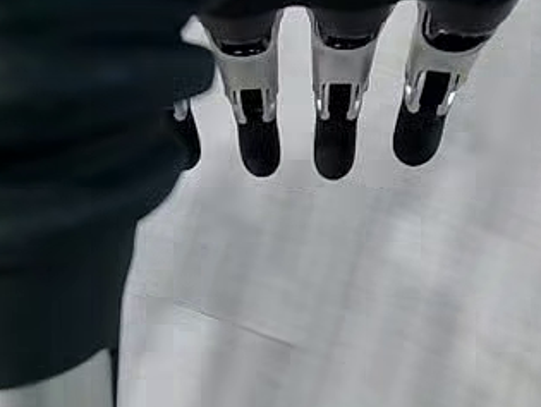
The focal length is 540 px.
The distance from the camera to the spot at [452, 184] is 594 millimeters.
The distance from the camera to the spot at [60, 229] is 57 millimeters.
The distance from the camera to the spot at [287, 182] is 663 millimeters.
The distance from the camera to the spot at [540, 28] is 615 millimeters.
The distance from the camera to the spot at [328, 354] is 583 millimeters.
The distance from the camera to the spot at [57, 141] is 55 millimeters.
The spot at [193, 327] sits 652 millimeters from the camera.
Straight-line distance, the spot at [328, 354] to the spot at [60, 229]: 558 millimeters.
